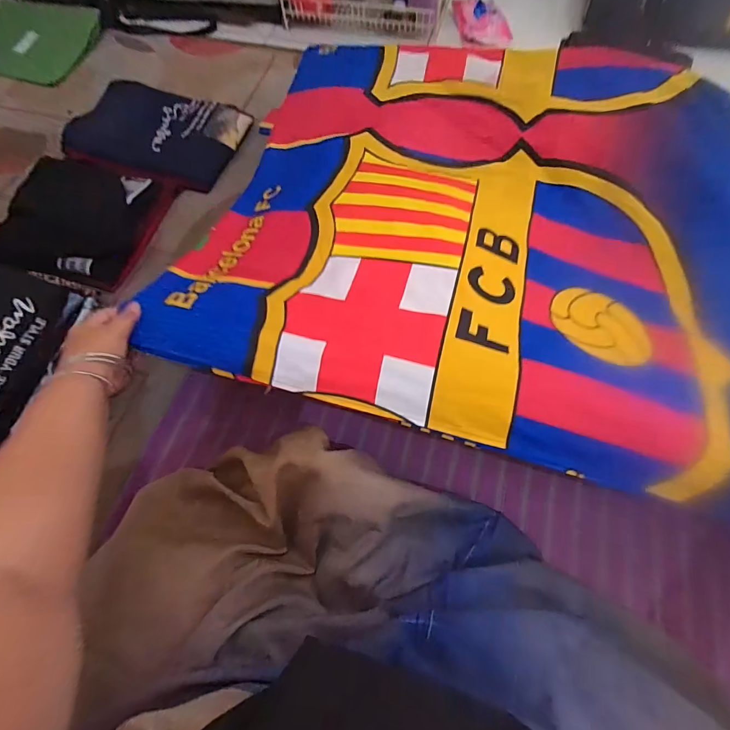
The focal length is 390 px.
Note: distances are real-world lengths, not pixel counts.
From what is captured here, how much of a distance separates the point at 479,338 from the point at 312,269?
23.7cm

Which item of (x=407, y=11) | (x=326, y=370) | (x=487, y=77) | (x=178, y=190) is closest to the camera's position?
(x=326, y=370)

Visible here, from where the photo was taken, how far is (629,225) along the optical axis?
0.531m

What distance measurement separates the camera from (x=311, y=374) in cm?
45.1

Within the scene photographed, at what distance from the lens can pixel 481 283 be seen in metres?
0.477

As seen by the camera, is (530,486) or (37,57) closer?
(530,486)

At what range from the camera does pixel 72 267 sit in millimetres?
666

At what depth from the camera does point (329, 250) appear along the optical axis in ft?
1.745

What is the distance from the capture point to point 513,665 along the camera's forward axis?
33.6 cm

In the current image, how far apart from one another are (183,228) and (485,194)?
1.782ft

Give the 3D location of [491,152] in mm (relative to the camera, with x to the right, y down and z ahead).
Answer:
(198, -331, 588)

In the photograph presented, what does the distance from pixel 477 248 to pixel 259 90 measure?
66.9 cm

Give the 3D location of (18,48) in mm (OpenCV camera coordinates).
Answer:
(-797, -733, 900)

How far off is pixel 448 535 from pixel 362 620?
0.138 meters

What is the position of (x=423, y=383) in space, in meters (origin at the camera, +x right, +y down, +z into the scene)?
(0.066, 0.019, 0.428)

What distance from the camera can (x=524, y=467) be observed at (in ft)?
1.768

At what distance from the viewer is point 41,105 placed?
882 millimetres

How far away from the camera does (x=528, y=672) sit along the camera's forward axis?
329 millimetres

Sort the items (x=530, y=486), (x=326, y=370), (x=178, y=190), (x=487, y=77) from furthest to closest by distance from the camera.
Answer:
(x=178, y=190)
(x=487, y=77)
(x=530, y=486)
(x=326, y=370)

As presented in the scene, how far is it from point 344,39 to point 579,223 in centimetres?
79.4

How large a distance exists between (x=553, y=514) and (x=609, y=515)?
0.225ft

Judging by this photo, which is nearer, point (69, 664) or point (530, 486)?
point (69, 664)

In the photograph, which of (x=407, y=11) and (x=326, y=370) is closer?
(x=326, y=370)
